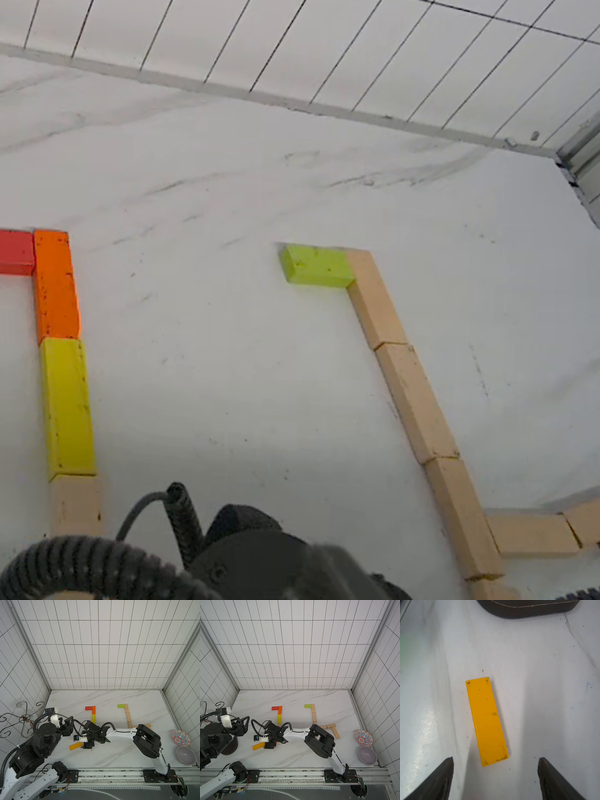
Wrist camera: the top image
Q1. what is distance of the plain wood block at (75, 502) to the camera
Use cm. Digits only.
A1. 44.0

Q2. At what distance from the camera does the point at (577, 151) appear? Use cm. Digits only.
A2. 103.9

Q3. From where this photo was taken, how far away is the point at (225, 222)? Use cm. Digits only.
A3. 65.4

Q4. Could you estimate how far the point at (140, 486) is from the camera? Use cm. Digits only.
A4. 48.7

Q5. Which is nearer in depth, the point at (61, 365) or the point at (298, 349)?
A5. point at (61, 365)

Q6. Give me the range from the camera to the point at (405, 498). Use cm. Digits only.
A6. 60.2

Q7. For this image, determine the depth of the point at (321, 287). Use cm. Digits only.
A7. 67.3

